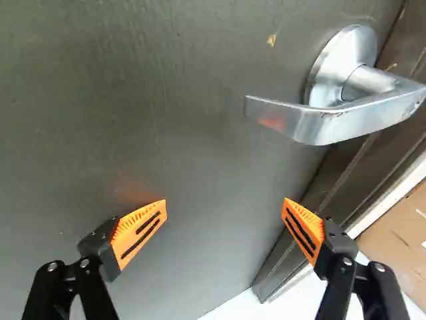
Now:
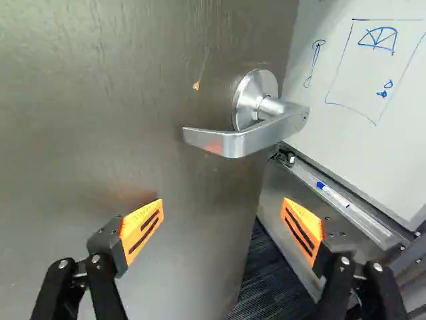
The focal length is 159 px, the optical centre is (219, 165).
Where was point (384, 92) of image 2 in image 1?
hidden
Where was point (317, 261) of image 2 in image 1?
on the gripper
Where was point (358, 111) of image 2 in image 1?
hidden
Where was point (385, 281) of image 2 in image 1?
on the gripper
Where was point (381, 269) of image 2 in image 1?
on the gripper
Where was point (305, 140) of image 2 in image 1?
hidden
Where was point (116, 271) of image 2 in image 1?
on the gripper
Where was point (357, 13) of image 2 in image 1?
out of view
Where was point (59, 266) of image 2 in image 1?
on the gripper
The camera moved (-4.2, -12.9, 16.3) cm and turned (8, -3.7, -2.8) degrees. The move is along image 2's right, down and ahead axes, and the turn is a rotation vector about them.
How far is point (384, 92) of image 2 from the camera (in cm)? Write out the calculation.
Match in image 1: hidden, so can't triangulate
Depth ≈ 38.8 cm
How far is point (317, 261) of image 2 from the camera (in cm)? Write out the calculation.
Match in image 1: it moves with the camera, so can't triangulate
Depth ≈ 11.7 cm
